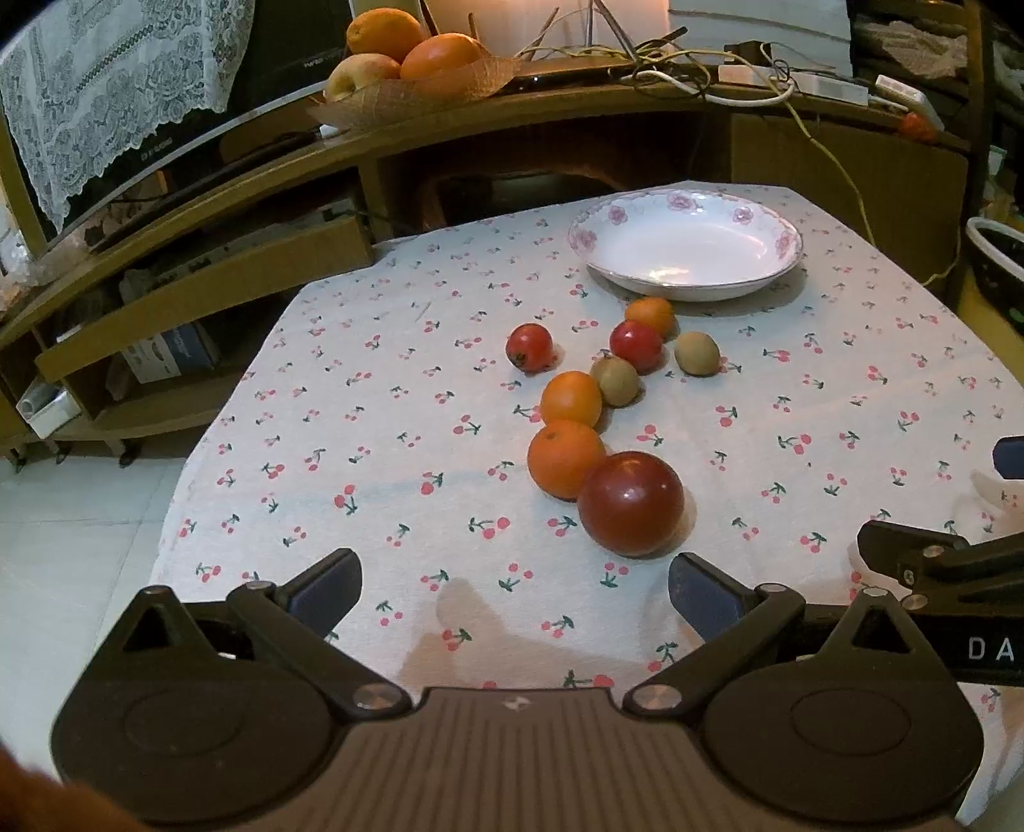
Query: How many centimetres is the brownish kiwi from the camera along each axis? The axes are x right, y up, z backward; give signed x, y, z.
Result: [5.3, 3.2, -24.3]
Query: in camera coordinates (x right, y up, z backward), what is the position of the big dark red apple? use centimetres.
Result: [4.2, -2.2, -16.9]
